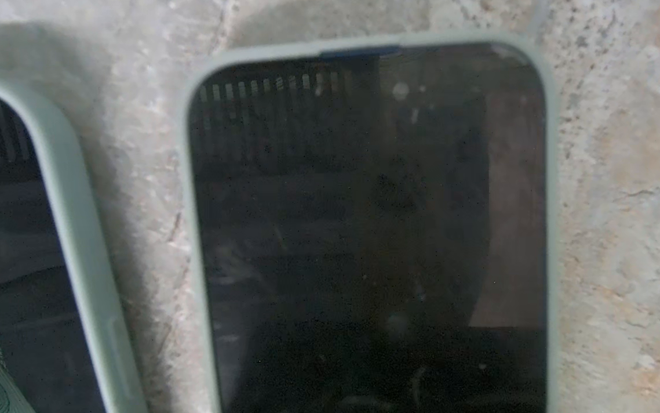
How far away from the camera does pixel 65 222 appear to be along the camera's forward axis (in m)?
0.086

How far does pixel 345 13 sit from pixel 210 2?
2.9cm

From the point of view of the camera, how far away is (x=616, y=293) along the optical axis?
0.087m

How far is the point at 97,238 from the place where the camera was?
0.302 feet

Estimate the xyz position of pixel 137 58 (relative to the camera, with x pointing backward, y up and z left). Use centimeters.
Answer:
(-9.4, 2.9, 4.0)

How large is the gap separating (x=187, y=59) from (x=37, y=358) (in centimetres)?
6.7

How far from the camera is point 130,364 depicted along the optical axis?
93 millimetres

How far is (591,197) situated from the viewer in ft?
0.286

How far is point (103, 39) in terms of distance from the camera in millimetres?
95

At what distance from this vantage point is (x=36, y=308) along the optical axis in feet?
0.289

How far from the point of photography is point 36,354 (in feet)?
0.291

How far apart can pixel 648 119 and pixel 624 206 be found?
0.020 m

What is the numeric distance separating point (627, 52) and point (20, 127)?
0.128 m

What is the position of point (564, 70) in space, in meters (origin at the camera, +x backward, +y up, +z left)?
(-0.087, 0.029, -0.054)
